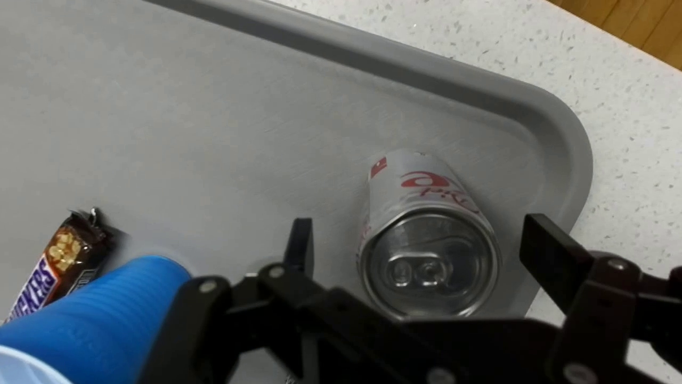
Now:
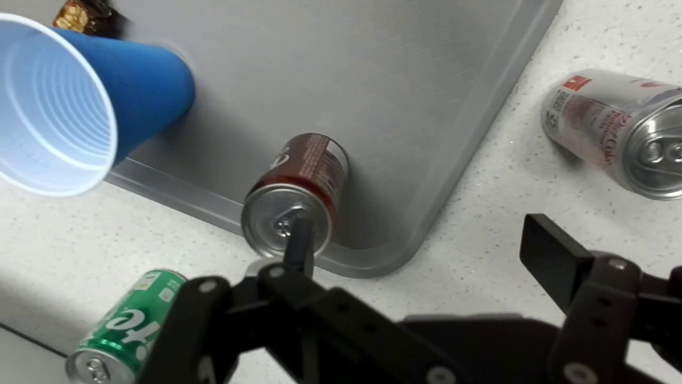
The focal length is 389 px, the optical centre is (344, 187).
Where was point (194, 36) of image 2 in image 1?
[193, 242]
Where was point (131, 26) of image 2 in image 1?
[127, 239]
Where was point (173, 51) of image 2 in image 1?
[172, 258]
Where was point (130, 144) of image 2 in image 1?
out of view
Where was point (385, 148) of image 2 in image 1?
hidden
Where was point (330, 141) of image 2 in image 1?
hidden
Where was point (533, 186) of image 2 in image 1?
hidden
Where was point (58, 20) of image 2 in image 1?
[51, 249]
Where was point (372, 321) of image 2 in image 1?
on the gripper
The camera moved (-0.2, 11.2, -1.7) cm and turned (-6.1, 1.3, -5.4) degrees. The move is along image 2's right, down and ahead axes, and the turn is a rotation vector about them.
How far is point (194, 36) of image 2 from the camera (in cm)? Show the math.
Same point in image 1: (193, 242)
Lens distortion: small
Corrected for the turn = (193, 242) rotated by (6.1, -1.3, 5.4) degrees = (181, 186)
Shift in y = 186 − 36 = 150 px
Pixels from centre = 186 − 187 = -1 px
Depth = (focal length × move down − pixels from centre × move ahead) ÷ shift = (389 × 11.2 − (-1) × (-1.7)) ÷ 150 = (4356.8 − 1.7) ÷ 150 = 4355.1 ÷ 150 = 29.0 cm
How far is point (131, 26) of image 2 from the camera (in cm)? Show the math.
Same point in image 1: (127, 239)
Lens distortion: small
Corrected for the turn = (127, 239) rotated by (6.1, -1.3, 5.4) degrees = (115, 177)
Shift in y = 177 − 26 = 151 px
Pixels from centre = 177 − 187 = -10 px
Depth = (focal length × move down − pixels from centre × move ahead) ÷ shift = (389 × 11.2 − (-10) × (-1.7)) ÷ 151 = (4356.8 − 17) ÷ 151 = 4339.8 ÷ 151 = 28.7 cm
